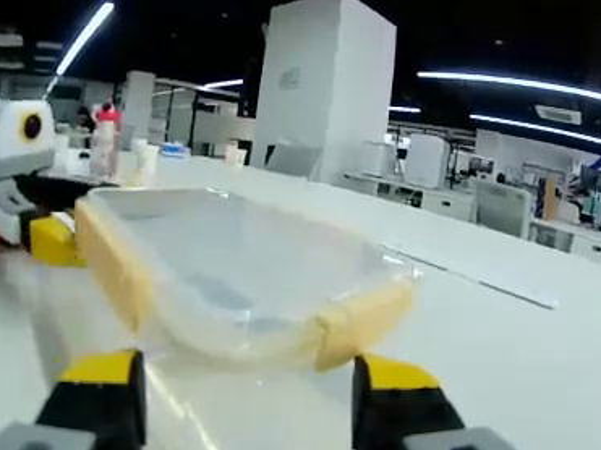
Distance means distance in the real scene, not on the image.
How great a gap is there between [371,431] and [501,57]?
525.6 cm

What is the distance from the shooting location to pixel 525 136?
18.669ft

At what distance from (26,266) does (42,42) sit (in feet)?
21.852

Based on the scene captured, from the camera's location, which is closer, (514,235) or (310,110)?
(514,235)

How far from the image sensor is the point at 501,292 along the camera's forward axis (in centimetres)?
39.8

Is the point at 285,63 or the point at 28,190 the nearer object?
the point at 28,190

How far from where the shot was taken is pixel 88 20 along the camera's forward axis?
365.2 centimetres

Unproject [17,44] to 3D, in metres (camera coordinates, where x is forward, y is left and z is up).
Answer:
(3.870, 4.981, 3.290)

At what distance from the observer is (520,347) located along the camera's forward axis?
24.9cm

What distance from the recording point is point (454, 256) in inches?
21.38

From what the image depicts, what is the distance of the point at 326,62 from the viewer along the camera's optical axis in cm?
307.0

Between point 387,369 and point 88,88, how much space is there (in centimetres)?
679.8

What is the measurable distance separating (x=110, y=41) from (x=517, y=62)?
21.040 ft

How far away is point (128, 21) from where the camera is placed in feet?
12.739

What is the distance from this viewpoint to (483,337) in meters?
0.264

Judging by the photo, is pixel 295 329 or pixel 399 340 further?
pixel 399 340

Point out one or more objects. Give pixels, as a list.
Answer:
- box (230, 272)

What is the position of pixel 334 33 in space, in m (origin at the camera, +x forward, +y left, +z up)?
(2.978, -0.394, 1.876)
